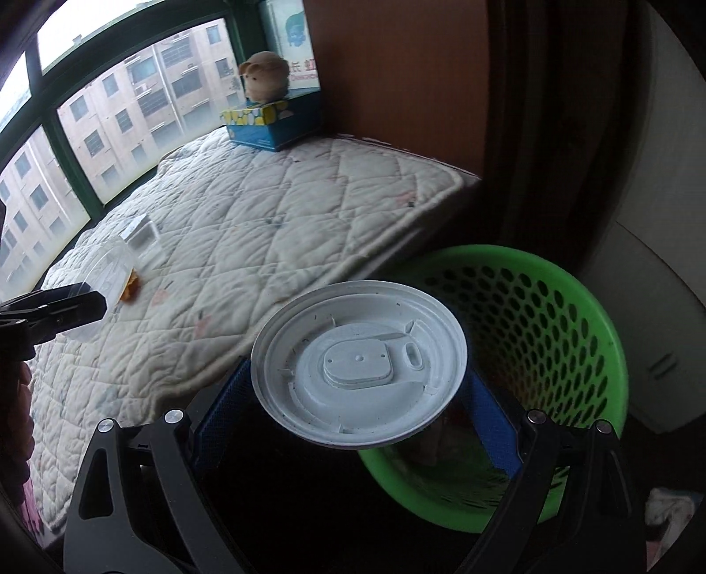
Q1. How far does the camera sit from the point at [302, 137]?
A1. I'd estimate 43.4 centimeters.

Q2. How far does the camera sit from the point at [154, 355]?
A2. I'd estimate 19.4 centimeters.

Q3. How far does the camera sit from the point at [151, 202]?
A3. I'd estimate 43.7 centimeters.

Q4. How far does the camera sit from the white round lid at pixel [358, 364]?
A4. I'd estimate 11.5 centimeters.

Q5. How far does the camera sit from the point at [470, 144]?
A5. I'd estimate 26.9 centimeters.

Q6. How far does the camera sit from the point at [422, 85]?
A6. I'd estimate 25.8 centimeters.

